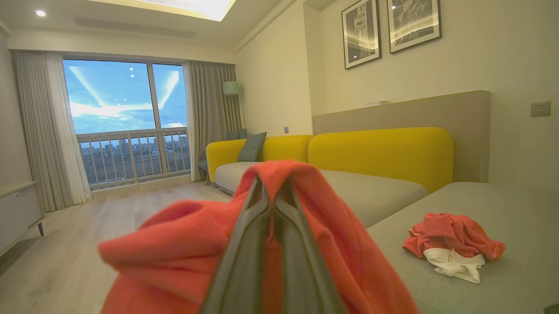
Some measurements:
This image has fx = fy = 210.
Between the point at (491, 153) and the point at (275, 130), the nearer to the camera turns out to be the point at (491, 153).
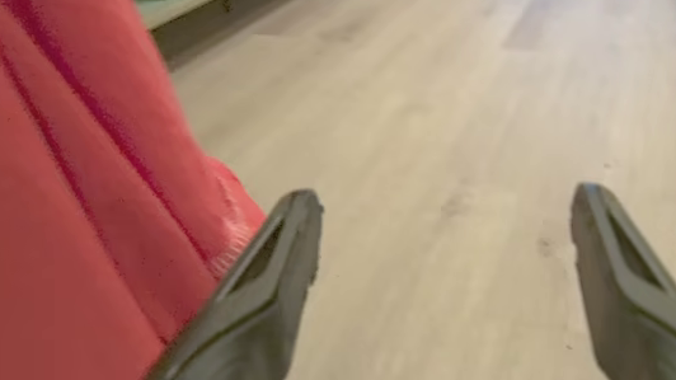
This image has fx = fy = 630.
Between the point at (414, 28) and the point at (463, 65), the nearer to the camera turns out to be the point at (463, 65).
